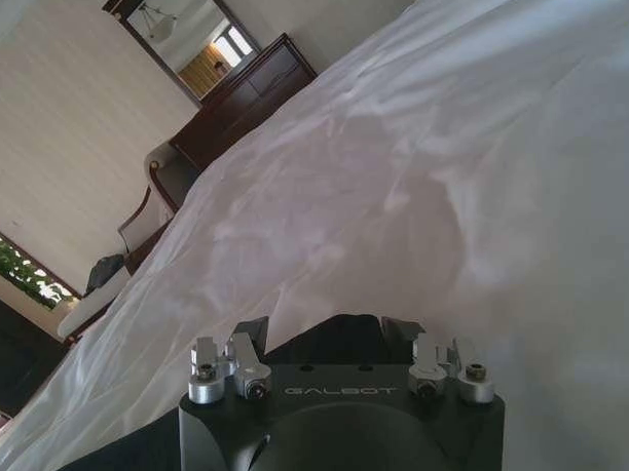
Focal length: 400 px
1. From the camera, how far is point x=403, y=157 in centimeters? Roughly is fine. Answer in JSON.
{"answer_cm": 37}
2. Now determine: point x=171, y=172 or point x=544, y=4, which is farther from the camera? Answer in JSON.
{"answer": "point x=171, y=172"}
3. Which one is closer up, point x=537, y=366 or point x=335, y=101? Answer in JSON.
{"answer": "point x=537, y=366"}
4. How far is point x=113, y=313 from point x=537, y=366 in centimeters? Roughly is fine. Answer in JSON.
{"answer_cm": 72}
